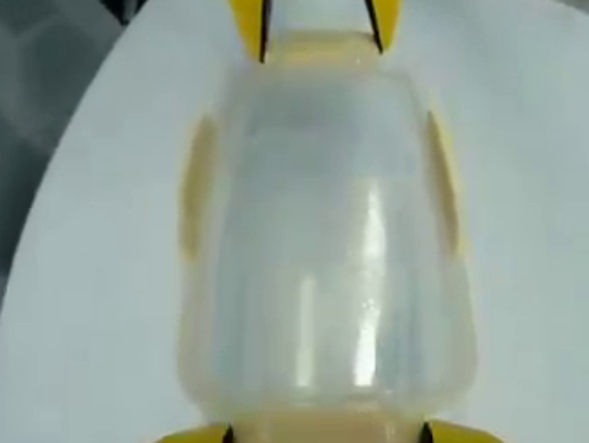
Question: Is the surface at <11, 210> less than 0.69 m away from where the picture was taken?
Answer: Yes.

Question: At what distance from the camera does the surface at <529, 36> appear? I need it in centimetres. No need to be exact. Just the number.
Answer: 40

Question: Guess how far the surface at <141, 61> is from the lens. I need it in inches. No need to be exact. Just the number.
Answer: 14

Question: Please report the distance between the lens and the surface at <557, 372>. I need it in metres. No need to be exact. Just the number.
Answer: 0.20

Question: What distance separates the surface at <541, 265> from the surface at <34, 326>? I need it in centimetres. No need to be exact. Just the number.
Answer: 37

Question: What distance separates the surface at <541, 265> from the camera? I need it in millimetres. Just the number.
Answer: 236

